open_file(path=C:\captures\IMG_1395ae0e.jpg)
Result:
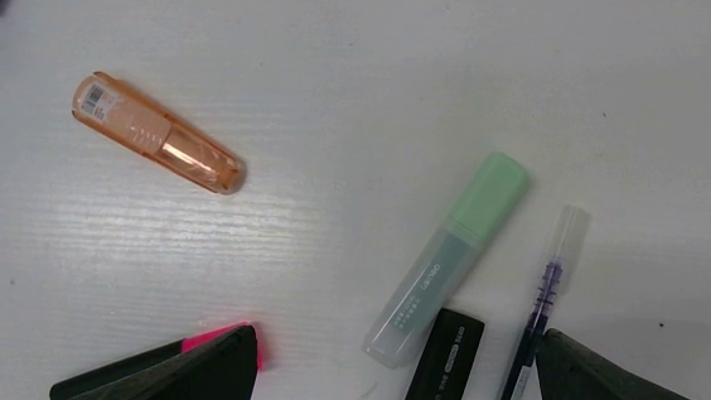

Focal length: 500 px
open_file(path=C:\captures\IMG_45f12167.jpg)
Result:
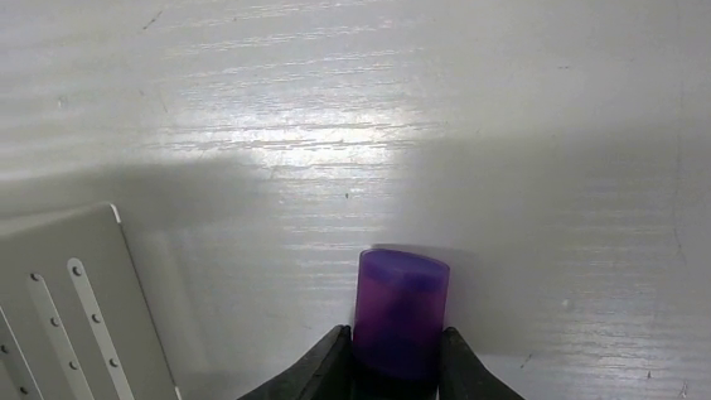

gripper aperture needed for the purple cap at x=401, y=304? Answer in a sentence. From the image, the width of the purple cap at x=401, y=304 is estimated at 2.4 centimetres.
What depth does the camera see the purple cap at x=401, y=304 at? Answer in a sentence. The depth of the purple cap at x=401, y=304 is 13.2 centimetres.
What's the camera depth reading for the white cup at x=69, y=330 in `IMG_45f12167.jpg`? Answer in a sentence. The z-distance from the camera to the white cup at x=69, y=330 in `IMG_45f12167.jpg` is 13.5 centimetres.
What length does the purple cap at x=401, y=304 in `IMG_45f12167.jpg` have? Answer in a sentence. The longest side of the purple cap at x=401, y=304 in `IMG_45f12167.jpg` is approximately 3.5 centimetres.
